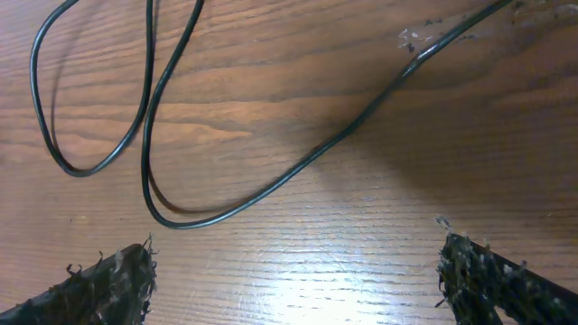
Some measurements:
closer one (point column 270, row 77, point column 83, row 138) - Point column 270, row 77.
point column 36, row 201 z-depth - 27 cm.
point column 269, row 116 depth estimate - 19 cm.
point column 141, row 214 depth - 22 cm.
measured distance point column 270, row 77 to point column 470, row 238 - 15 cm.
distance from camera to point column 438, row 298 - 15 cm.
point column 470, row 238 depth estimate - 15 cm.
